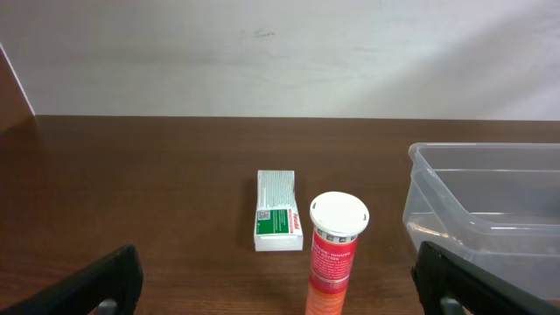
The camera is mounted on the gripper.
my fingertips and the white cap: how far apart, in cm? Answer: about 7.7 cm
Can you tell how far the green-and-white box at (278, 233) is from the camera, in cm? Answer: about 29.5 cm
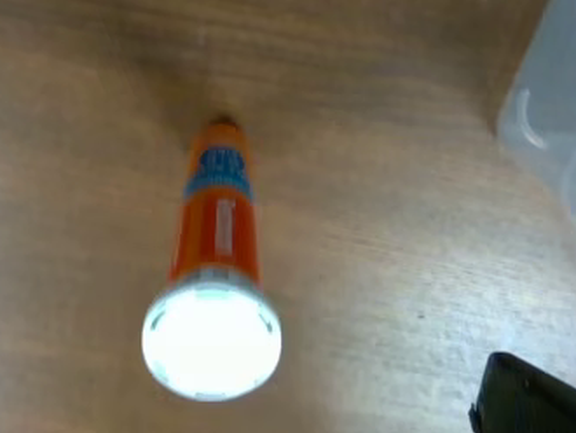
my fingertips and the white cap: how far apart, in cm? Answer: about 4.2 cm
